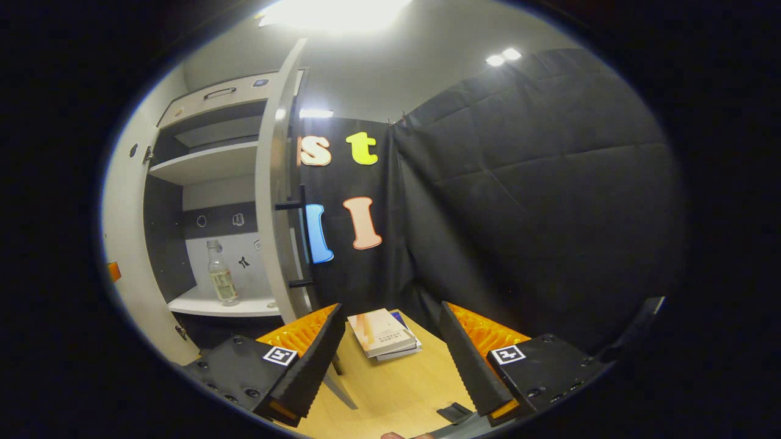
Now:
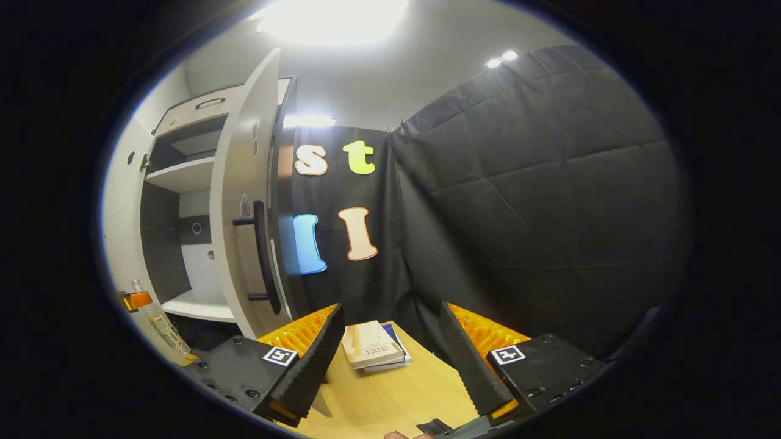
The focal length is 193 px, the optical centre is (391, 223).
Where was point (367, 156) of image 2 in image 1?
[370, 147]
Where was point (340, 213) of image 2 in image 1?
[345, 203]
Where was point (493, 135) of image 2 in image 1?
[496, 130]
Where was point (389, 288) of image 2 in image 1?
[393, 277]
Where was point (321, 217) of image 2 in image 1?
[327, 207]
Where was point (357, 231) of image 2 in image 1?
[361, 220]
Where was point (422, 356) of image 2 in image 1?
[432, 343]
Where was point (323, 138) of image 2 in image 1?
[326, 130]
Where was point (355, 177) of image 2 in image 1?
[358, 167]
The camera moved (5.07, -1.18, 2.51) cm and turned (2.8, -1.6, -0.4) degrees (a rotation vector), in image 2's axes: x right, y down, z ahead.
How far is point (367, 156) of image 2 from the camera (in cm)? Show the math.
In image 1: (370, 147)
Lens distortion: too large to triangulate
Estimated depth ≈ 118.1 cm
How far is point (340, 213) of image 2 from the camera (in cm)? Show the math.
In image 1: (345, 203)
Lens distortion: small
Corrected for the turn = (345, 203) rotated by (-2.8, 1.6, 0.4) degrees = (351, 212)
Parallax in x = 351 - 340 = 11 px
Pixels from centre = 351 - 391 = -40 px
Depth = (focal length · move right - pixels from centre · move ahead) / parallax = (193 · 5.07 - (-40) · 2.51) / 11 = (978.51 - (-100.4)) / 11 = 1078.91 / 11 = 98.1 cm
